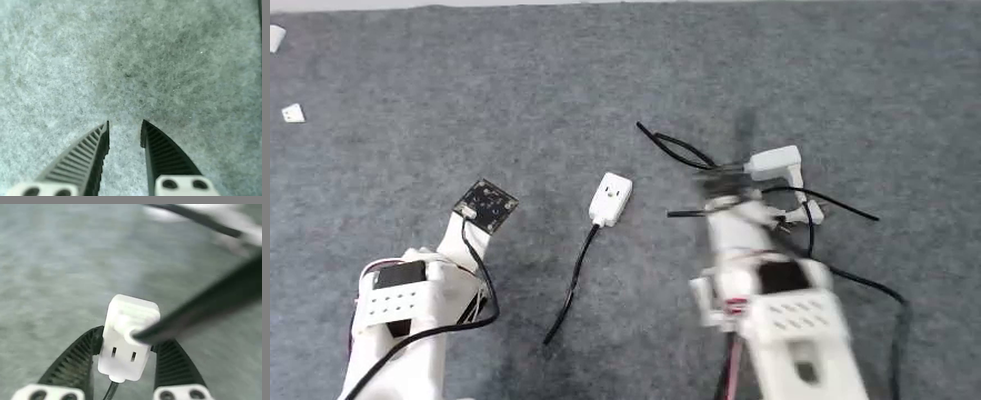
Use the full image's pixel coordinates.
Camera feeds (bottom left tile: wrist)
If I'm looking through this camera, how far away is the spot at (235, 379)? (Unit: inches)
7.0 inches
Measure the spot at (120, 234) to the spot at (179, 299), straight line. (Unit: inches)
2.8 inches
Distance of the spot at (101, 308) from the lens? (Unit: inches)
6.2 inches
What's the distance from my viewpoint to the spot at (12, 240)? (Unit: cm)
14.2 centimeters
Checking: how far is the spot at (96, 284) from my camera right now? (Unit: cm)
15.3 centimeters
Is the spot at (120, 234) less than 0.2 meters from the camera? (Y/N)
Y
